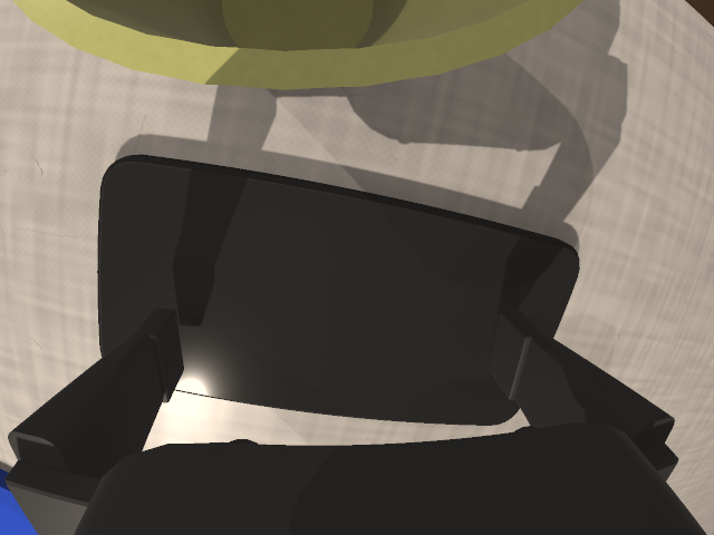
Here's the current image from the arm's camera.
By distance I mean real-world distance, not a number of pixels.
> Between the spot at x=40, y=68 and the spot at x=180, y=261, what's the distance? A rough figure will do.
3 inches.
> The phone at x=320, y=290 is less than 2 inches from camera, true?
No.
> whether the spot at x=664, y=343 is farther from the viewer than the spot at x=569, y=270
Yes.
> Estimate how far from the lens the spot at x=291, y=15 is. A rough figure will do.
4 inches.
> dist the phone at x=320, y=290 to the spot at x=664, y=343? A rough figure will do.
7 inches.
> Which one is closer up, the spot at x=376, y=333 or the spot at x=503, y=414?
The spot at x=376, y=333.
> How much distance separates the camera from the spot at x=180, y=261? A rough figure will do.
4 inches.
